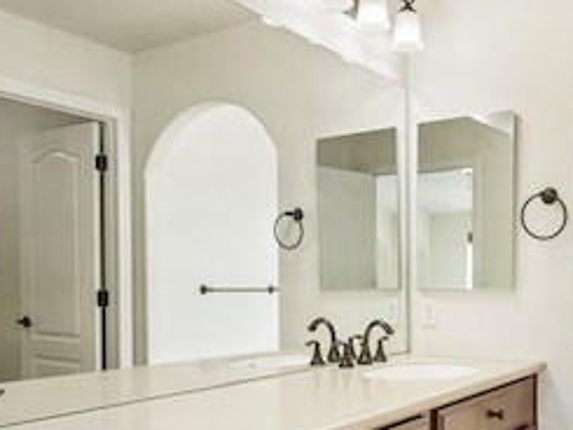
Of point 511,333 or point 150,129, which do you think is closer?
point 150,129

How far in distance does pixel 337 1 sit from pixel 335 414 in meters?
1.40

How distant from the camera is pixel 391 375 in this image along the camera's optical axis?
7.17ft

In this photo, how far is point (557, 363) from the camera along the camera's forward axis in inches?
88.6

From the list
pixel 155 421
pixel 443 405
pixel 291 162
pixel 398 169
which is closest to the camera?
pixel 155 421

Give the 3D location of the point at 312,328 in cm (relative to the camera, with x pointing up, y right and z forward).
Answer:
(-40, 10, 233)

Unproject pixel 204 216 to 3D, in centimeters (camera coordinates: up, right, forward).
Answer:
(-1, -22, 197)

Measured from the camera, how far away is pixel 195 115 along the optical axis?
194cm

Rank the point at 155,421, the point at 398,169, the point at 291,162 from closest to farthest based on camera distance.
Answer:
the point at 155,421 < the point at 291,162 < the point at 398,169

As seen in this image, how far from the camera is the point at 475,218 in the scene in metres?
2.53

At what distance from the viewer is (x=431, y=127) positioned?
2.67 m

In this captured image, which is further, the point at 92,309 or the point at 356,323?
the point at 356,323

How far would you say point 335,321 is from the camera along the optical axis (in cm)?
241

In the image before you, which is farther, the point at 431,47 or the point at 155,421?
the point at 431,47

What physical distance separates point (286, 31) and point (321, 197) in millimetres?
564

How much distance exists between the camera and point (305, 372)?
219 cm

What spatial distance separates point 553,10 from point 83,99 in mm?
1664

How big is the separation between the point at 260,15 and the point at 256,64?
14 centimetres

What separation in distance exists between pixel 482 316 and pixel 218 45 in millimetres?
1347

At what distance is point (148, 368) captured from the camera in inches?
69.3

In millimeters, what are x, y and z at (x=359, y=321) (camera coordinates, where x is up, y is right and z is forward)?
(-406, 281, 2499)

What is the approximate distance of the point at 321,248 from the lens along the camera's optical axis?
239cm

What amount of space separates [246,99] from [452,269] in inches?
41.4
